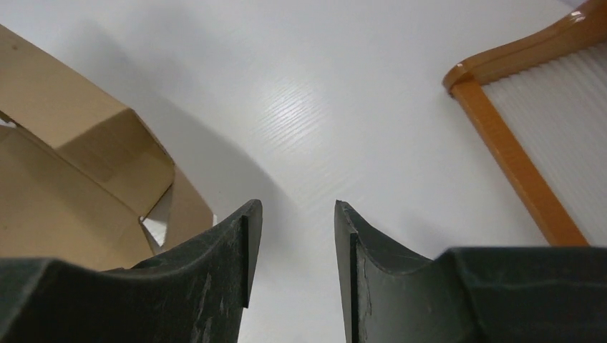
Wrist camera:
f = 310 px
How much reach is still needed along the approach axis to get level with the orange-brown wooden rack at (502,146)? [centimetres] approximately 9 cm
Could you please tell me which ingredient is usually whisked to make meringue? Egg whites, with sugar
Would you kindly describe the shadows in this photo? Soft, with blurred edges
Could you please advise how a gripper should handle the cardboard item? Please grip one of its thin edges gently, so that the cardboard doesn't get crushed or bent.
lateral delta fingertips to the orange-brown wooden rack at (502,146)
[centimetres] right 16 cm
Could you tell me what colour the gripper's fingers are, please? The gripper's fingers are black.
